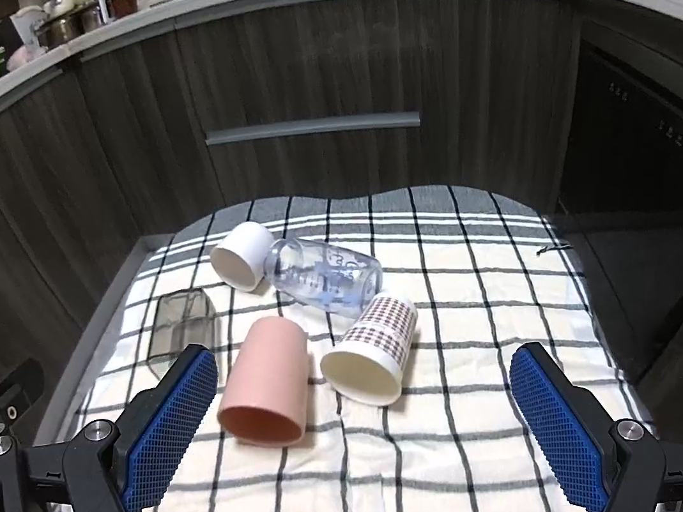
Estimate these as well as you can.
Operator: If every pixel's x is replaced by image width minus x, does the checked paper cup at column 374, row 350 then sit to the left or right of the smoky square cup at column 183, row 320?
Robot: Left
Operator: If a vertical line swept across the image from right to left, which would it hit last: the white cup at column 243, row 256 or the checked paper cup at column 374, row 350?
Robot: The white cup
Operator: If the camera's near clipping plane were pushed steadily outward, which of the pink cup at column 268, row 392 or the white cup at column 243, row 256 would get clipped first?
Robot: The pink cup
Operator: Sweeping upward from the bottom border of the picture, would the white cup at column 243, row 256 be reached after the pink cup at column 268, row 392?
Robot: Yes
Operator: A scan reads the image's pixels row by row starting from the top. Which does it reach first, the checked paper cup at column 374, row 350 or the white cup at column 243, row 256?
Robot: The white cup
